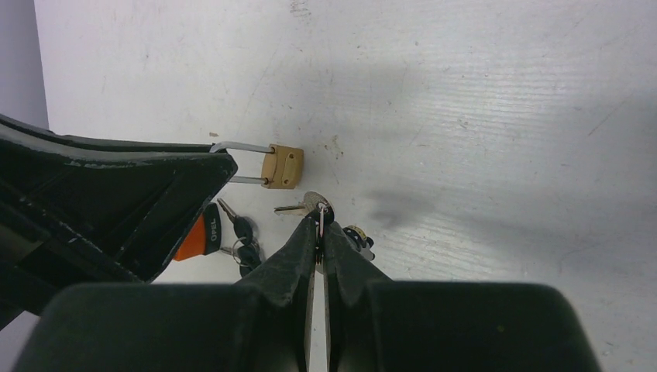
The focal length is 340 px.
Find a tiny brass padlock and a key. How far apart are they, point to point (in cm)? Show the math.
Tiny brass padlock: pixel (283, 162), depth ≈ 23.0 cm
Key: pixel (242, 228), depth ≈ 27.8 cm
Offset in the image plane ≈ 6.5 cm
Depth offset = 27.8 − 23.0 = 4.8 cm
Straight-line distance = √(offset in the image plane² + depth offset²) = √(6.5² + 4.8²) = 8.1 cm
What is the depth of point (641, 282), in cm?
14.7
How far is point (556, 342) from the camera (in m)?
0.030
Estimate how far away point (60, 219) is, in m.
0.120
